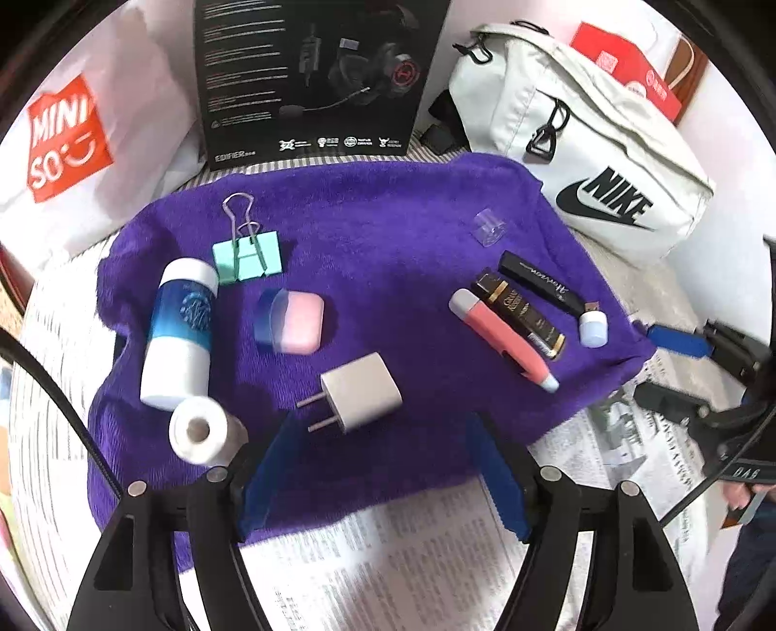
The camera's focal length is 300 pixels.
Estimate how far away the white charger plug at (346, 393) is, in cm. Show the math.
Actual span ≈ 2.7 cm
Edges: (336, 368), (360, 426)
Span in pixels = sqrt((360 - 336)^2 + (426 - 368)^2) = 63 px
Depth = focal length * actual span / span in pixels = 300 * 2.7 / 63 = 12.9 cm
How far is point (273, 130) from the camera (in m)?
0.21
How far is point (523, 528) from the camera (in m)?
0.06
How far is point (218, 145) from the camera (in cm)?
20.4
